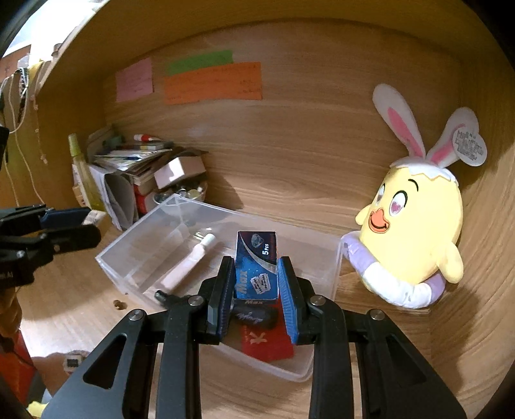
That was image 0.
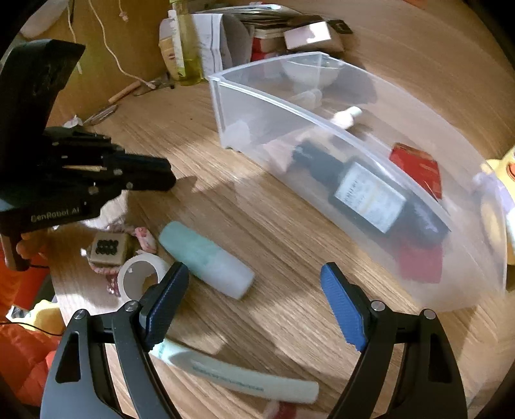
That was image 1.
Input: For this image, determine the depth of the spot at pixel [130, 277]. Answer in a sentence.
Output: The z-distance from the camera to the spot at pixel [130, 277] is 10.9 cm.
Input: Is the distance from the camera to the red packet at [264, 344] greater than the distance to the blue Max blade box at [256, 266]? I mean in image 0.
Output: Yes
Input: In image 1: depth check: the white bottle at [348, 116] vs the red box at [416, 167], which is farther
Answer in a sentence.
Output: Seen from the camera, of the white bottle at [348, 116] and the red box at [416, 167] the further one is the white bottle.
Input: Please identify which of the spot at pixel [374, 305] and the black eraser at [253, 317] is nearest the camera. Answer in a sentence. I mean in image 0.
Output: Out of the spot at pixel [374, 305] and the black eraser at [253, 317], closest to the camera is the black eraser at [253, 317].
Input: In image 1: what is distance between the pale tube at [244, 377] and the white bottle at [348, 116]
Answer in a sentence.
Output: A string stretched from the pale tube at [244, 377] to the white bottle at [348, 116] would measure 24.7 cm.
